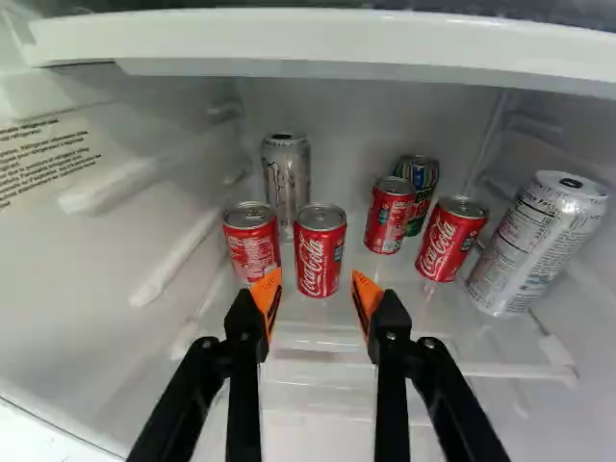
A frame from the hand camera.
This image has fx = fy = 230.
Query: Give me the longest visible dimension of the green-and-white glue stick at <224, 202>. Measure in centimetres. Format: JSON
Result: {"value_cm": null}
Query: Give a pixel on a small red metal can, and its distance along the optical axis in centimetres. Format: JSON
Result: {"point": [319, 254], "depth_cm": 23.6}
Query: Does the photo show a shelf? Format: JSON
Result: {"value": true}
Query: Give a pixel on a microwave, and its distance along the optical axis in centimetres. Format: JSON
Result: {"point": null, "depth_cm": null}
